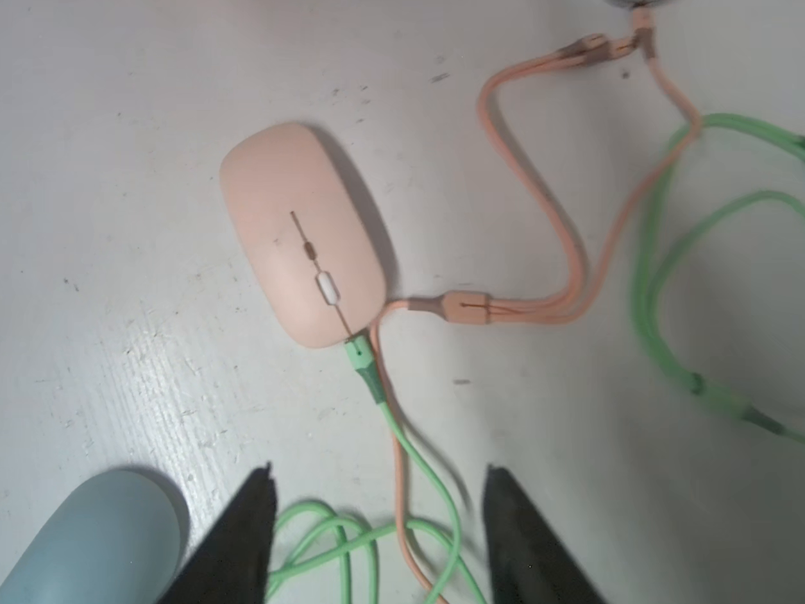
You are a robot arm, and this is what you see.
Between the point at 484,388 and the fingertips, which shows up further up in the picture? The point at 484,388
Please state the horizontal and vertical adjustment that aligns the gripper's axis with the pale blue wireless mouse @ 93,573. 0.116 m left, then 0.100 m down
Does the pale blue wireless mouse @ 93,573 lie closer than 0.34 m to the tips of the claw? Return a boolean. True
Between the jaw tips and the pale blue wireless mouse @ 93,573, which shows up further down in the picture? The pale blue wireless mouse @ 93,573
